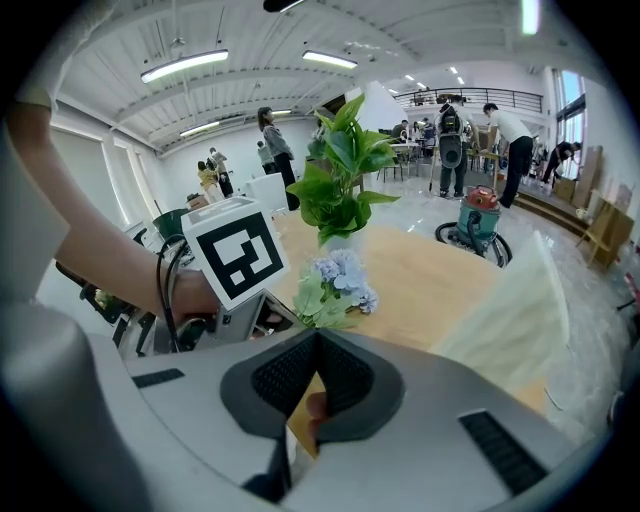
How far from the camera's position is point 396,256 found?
340mm

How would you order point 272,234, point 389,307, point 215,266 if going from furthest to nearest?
point 389,307 > point 272,234 > point 215,266

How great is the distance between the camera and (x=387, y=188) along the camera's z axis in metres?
2.475

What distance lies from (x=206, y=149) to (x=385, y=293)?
623.0cm

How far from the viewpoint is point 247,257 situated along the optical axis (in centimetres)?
10.7

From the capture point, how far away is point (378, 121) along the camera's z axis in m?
3.346

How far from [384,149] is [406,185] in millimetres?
2954

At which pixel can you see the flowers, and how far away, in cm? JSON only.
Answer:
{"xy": [337, 279], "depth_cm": 22.2}

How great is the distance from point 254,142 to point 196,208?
2996mm

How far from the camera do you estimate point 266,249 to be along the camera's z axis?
116mm

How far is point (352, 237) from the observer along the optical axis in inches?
11.46

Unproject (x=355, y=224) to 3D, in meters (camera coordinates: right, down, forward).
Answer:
(0.064, -0.051, 0.253)

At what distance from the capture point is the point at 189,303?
0.111 m

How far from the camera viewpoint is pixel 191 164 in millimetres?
3667

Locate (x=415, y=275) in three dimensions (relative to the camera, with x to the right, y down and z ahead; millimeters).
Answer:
(202, 45, 282)

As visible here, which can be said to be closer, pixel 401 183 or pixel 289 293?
pixel 289 293

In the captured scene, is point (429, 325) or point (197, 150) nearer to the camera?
point (429, 325)

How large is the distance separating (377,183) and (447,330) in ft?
10.899
